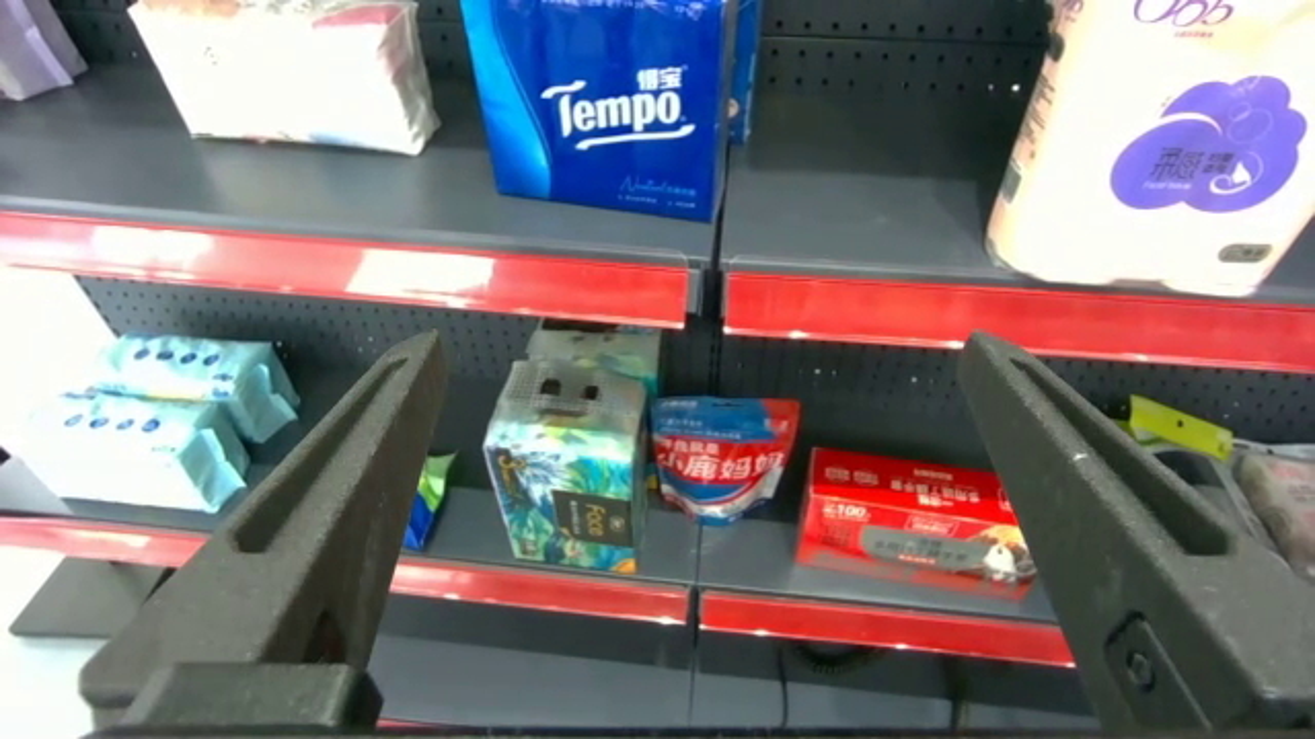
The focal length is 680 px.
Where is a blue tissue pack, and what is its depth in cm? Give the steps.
Position in the image: (600, 70)
Edge pixels: (483, 110), (726, 110)
Span in the image = 726 - 483 = 243 px
True span ~ 15.9 cm
Distance from the camera = focal length * true span / span in the image = 680 * 15.9 / 243 = 44.5 cm
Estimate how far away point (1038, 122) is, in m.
0.39
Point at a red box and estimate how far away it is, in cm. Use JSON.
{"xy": [911, 522], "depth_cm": 64.7}
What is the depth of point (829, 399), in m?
0.84
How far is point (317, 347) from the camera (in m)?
0.89
